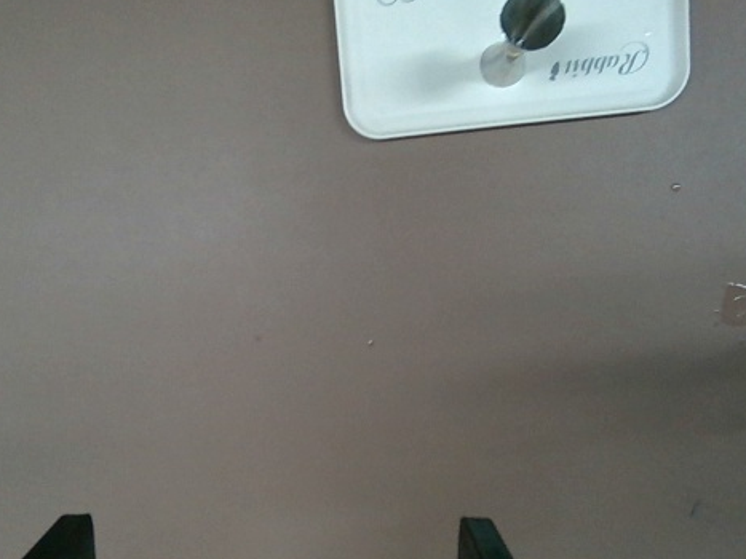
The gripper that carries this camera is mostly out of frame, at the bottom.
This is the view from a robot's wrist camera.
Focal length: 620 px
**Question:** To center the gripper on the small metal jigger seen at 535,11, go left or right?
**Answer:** right

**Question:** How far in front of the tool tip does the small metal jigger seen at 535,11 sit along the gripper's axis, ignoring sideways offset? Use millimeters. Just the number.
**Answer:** 309

